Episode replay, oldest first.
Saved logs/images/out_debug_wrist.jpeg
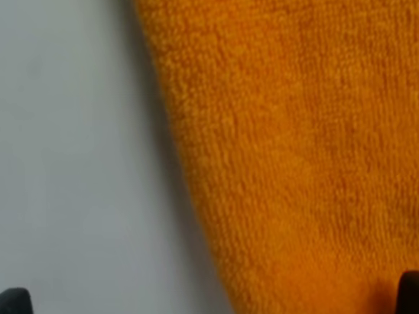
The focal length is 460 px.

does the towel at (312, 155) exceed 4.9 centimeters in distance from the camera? yes
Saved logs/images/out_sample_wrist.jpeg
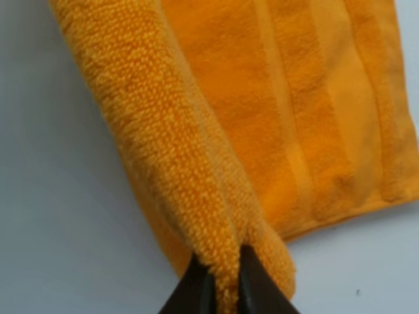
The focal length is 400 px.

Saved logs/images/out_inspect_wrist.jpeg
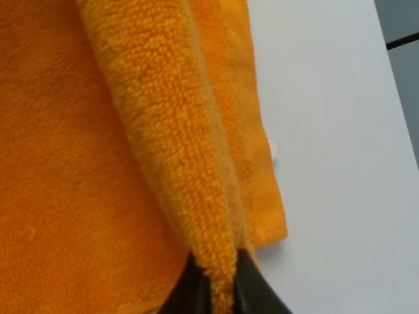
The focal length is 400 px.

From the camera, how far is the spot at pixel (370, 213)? 25.0 centimeters
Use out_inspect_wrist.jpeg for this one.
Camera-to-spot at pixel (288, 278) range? 22.4 centimeters
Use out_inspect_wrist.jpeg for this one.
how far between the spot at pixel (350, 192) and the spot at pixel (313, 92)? 6.5 centimeters
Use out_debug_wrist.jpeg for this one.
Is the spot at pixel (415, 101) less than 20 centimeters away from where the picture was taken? yes
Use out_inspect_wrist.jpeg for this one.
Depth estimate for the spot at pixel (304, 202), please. 22.9 centimeters
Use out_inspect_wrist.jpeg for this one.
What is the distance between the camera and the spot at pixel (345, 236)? 24.2 centimeters
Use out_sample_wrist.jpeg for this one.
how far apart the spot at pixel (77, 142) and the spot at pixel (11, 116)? 4.0 centimeters
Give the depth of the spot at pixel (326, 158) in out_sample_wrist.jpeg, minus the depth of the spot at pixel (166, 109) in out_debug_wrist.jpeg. 14.8 centimeters
